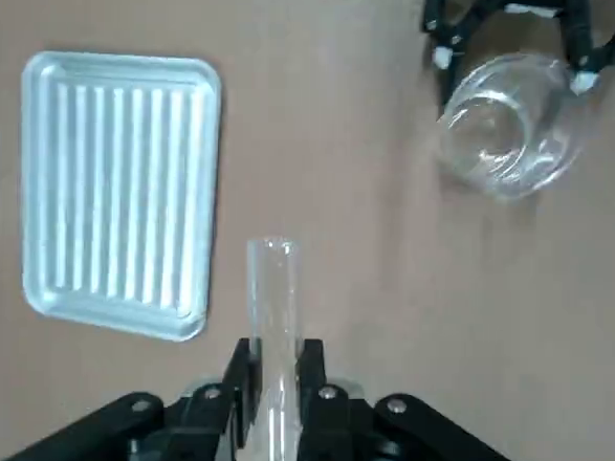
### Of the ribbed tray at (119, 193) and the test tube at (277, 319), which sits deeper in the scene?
ribbed tray

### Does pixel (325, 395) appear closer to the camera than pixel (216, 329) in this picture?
yes

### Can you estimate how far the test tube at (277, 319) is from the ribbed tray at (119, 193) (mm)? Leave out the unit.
313

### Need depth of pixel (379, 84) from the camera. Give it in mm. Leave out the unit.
337

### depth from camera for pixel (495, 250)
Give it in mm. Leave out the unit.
338

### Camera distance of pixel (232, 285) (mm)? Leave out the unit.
384

